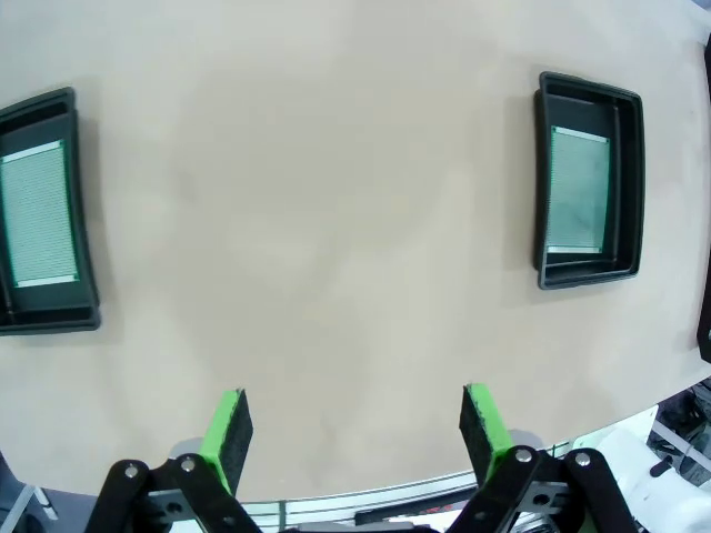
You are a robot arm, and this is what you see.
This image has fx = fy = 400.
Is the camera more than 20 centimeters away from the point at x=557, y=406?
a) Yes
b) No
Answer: a
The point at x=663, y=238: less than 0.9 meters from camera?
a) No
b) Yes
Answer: b
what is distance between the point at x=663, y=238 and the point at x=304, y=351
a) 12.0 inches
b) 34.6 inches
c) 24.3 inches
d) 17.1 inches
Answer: d
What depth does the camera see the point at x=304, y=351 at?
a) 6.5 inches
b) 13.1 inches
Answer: b
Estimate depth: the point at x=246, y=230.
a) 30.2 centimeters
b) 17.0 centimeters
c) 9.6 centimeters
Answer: a
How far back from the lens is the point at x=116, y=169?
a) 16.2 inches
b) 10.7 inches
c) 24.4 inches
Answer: b
